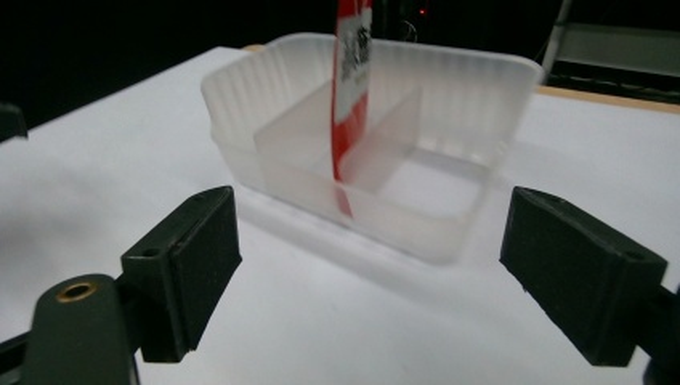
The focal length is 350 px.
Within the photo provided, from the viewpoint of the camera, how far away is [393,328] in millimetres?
204

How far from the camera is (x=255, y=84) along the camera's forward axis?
32.4 centimetres

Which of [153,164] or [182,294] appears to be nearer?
[182,294]

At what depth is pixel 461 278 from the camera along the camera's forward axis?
22.4 cm

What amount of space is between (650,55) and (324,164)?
5.146 feet

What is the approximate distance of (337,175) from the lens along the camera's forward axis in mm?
234

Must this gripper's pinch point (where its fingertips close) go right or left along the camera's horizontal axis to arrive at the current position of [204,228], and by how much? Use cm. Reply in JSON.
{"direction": "left", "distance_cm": 4.0}

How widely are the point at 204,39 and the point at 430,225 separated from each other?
1.272 metres

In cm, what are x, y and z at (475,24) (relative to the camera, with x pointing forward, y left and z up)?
(143.8, -57.0, 70.2)

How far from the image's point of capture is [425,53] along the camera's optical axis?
28.9 cm

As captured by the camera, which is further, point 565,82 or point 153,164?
point 565,82

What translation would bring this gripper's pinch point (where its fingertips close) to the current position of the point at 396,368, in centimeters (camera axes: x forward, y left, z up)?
(7.4, -2.2, -8.6)

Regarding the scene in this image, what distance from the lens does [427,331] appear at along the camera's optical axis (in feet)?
0.658

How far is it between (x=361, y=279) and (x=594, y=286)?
0.170 m

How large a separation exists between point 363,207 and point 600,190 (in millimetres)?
195

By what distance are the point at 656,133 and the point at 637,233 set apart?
0.479ft

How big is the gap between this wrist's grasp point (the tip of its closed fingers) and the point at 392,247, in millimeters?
141

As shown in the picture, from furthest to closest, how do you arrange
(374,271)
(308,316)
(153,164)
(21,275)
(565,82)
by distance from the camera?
(565,82), (153,164), (21,275), (374,271), (308,316)

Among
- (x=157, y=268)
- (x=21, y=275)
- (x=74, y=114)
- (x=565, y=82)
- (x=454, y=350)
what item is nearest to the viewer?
(x=157, y=268)

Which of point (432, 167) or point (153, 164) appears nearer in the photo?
point (432, 167)

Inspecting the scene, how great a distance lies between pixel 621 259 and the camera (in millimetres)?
64

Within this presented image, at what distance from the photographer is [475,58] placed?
26.9 centimetres

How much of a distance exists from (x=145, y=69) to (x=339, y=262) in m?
1.105

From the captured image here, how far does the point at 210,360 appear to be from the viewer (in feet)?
0.655

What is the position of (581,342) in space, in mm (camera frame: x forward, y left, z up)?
(72, -51, -31)

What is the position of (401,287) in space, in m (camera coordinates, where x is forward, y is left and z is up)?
(0.223, -0.041, -0.061)

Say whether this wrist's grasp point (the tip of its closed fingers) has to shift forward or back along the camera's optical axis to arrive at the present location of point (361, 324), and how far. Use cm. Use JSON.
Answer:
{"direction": "forward", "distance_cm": 9.5}
